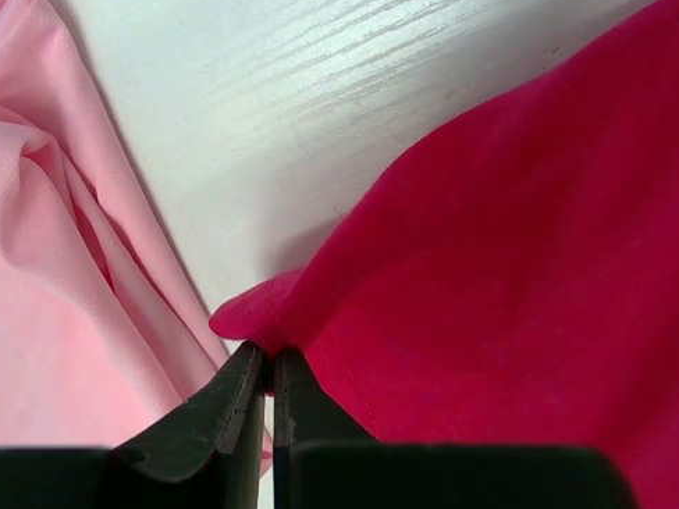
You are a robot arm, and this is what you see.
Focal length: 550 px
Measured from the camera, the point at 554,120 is 147 mm away.
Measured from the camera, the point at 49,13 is 168 mm away.
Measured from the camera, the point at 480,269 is 171 mm away.
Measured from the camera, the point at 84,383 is 226 mm away.
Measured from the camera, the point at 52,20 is 169 mm away.
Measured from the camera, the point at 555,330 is 174 mm away.
